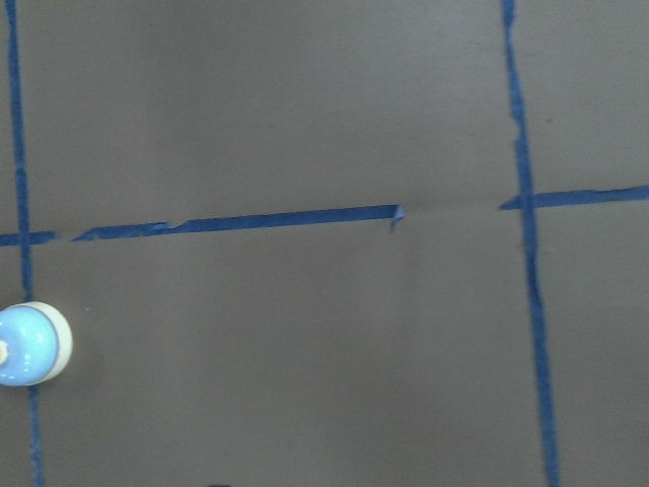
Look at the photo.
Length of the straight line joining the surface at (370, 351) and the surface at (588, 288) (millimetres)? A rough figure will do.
163mm.

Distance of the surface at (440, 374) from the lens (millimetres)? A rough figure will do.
345mm.

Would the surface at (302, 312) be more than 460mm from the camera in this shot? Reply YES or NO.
NO.

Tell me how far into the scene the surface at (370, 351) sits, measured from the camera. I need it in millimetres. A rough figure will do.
351mm.

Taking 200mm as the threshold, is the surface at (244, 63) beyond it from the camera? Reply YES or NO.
YES.

